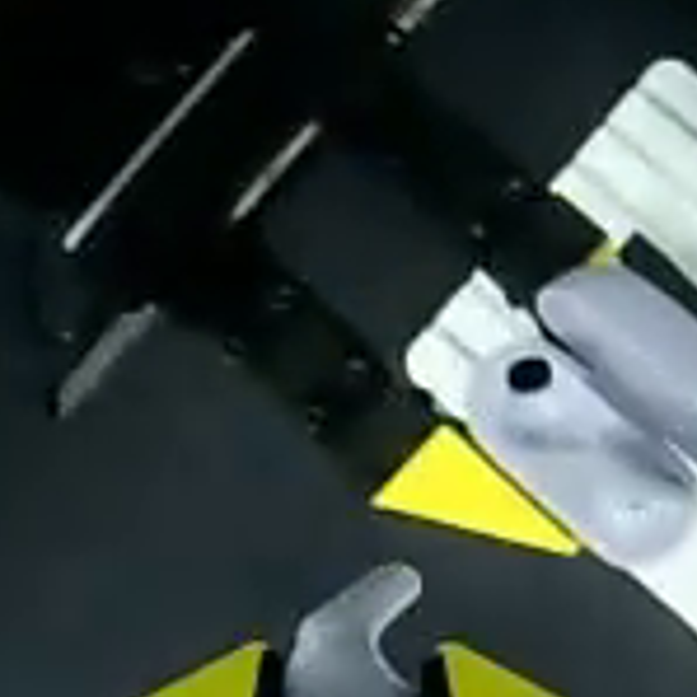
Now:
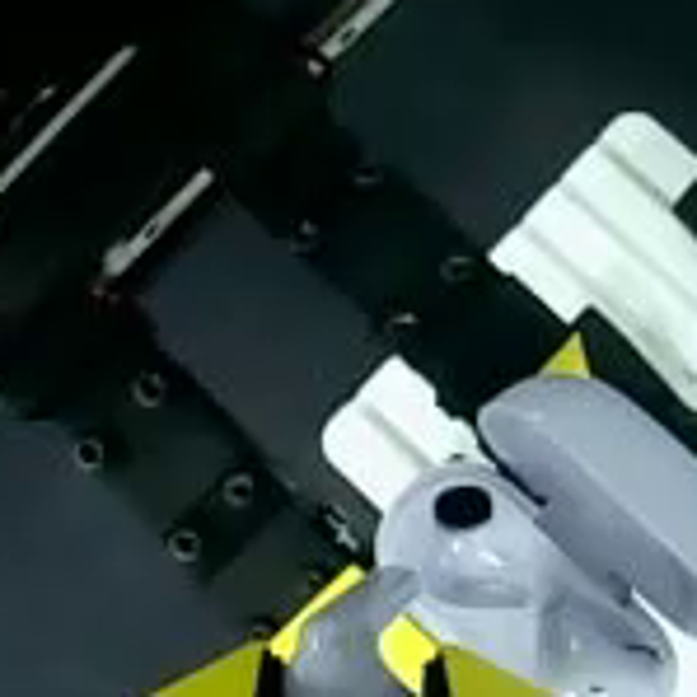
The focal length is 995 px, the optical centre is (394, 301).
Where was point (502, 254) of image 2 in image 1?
[559, 186]
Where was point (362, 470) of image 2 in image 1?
[441, 387]
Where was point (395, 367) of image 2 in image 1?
[478, 278]
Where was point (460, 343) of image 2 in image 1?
[524, 252]
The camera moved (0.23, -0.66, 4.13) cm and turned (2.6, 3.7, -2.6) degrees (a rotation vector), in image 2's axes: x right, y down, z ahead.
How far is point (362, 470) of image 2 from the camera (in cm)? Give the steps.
In image 1: (441, 387)
Lens distortion: small
With the camera's turn undone = (441, 387) rotated by (-2.6, -3.7, 2.6) degrees = (372, 433)
Parallax in y = 433 - 470 = -37 px
Pixels from centre = 433 - 301 = 132 px
Depth = (focal length * move down - pixels from centre * move ahead) / parallax = (995 * (-0.66) - 132 * 4.13) / (-37) = (-656.7 - 545.16) / (-37) = -1201.86 / (-37) = 32.5 cm
